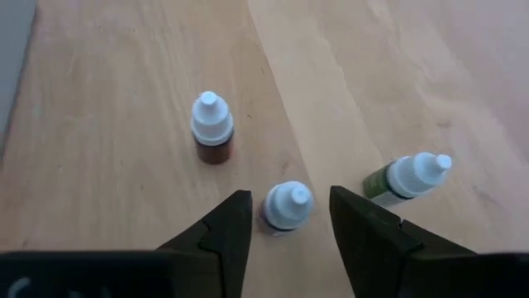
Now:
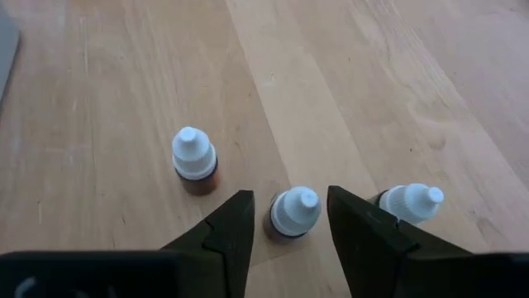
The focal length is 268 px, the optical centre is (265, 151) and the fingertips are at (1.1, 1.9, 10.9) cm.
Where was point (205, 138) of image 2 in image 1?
[224, 104]
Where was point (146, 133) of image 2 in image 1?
[161, 104]
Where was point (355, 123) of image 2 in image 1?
[364, 100]
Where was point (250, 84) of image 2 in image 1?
[263, 61]
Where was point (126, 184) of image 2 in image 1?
[142, 152]
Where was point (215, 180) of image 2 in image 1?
[229, 150]
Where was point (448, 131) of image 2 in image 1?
[455, 110]
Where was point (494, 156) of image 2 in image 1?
[499, 135]
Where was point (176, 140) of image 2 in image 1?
[197, 103]
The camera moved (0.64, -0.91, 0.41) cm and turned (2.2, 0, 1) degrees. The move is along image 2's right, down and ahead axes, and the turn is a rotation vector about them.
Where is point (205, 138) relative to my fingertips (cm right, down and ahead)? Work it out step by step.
Same point in image 1: (224, 104)
Lens distortion: small
With the camera's turn undone = (224, 104) rotated by (-2.2, 0, -1) degrees = (224, 115)
Shift in y = 115 − 138 = -23 px
Pixels from centre = 115 − 151 = -36 px
Depth = (focal length × move down − pixels from centre × move ahead) ÷ shift = (268 × (-0.91) − (-36) × 0.41) ÷ (-23) = (-243.88 − (-14.76)) ÷ (-23) = -229.12 ÷ (-23) = 10.0 cm
Right of the camera = (x − centre x) × depth ÷ focal length = (205 − 265) × 10.0 ÷ 268 = -2.2 cm
Down from the camera = (y − centre y) × depth ÷ focal length = (138 − 151) × 10.0 ÷ 268 = -0.5 cm
From the fingertips = (right, down, depth) − fingertips = (-2.2, -0.5, 10.0) − (1.1, 1.9, 10.9) = (-3.3, -2.4, -0.9) cm
Would the fingertips close on that exact spot? no
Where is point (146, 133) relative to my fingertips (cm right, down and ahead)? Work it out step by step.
Same point in image 1: (161, 104)
Lens distortion: small
With the camera's turn undone = (161, 104) rotated by (-2.2, 0, -1) degrees = (161, 116)
Shift in y = 116 − 133 = -17 px
Pixels from centre = 116 − 151 = -35 px
Depth = (focal length × move down − pixels from centre × move ahead) ÷ shift = (268 × (-0.91) − (-35) × 0.41) ÷ (-17) = (-243.88 − (-14.35)) ÷ (-17) = -229.53 ÷ (-17) = 13.5 cm
Right of the camera = (x − centre x) × depth ÷ focal length = (146 − 265) × 13.5 ÷ 268 = -6.0 cm
Down from the camera = (y − centre y) × depth ÷ focal length = (133 − 151) × 13.5 ÷ 268 = -0.9 cm
From the fingertips = (right, down, depth) − fingertips = (-6.0, -0.9, 13.5) − (1.1, 1.9, 10.9) = (-7.1, -2.8, 2.6) cm
Would the fingertips close on that exact spot? no
